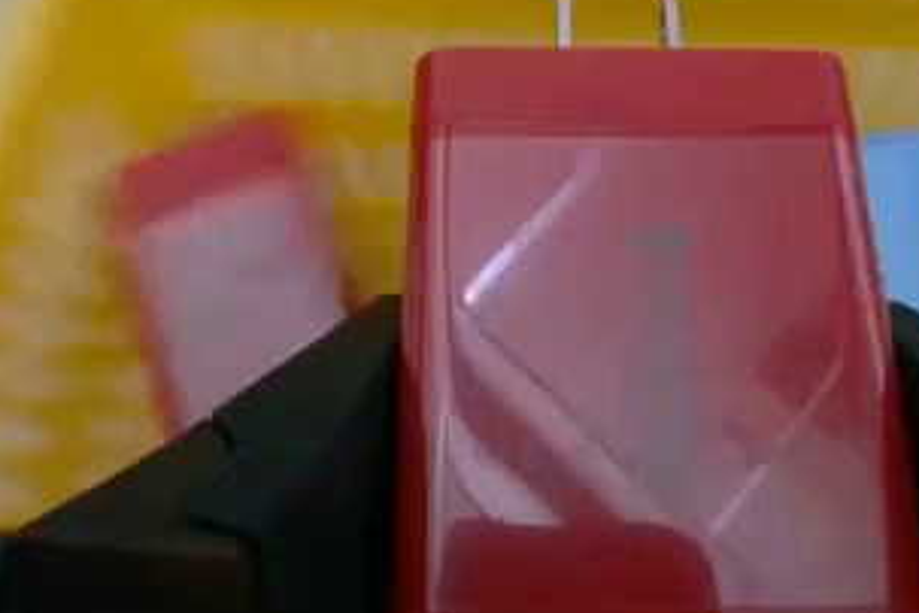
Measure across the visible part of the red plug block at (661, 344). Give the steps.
Actual span ≈ 4.1 cm
Opposite edges: (404, 344), (887, 344)
Span in pixels = 887 - 404 = 483 px
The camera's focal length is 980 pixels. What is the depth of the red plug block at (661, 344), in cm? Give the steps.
Depth = focal length · actual span / span in pixels = 980 · 4.1 / 483 = 8.3 cm
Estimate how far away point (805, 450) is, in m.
0.079
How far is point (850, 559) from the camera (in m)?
0.076
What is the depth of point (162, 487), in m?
0.063
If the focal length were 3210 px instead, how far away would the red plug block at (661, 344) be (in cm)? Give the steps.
Depth = focal length · actual span / span in pixels = 3210 · 4.1 / 483 = 27.2 cm
